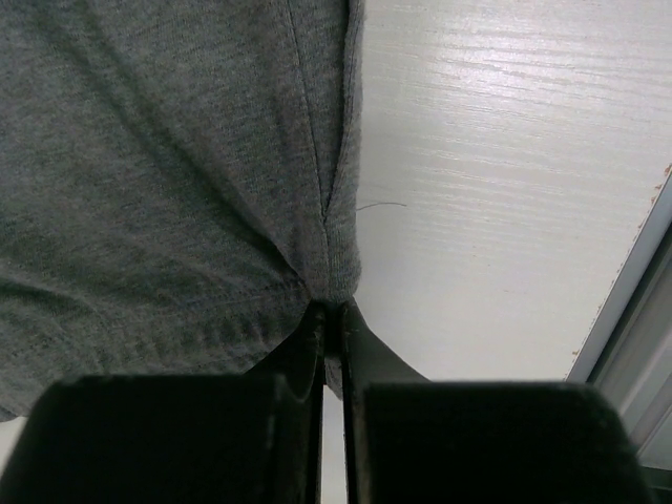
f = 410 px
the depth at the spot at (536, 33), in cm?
About 11.3 cm.
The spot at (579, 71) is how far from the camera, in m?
About 0.117 m.
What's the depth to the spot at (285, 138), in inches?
About 5.0 in.
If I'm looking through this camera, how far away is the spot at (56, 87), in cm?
About 12.7 cm.
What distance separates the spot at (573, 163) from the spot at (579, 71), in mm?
About 27 mm.
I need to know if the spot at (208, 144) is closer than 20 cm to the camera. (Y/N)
Y.
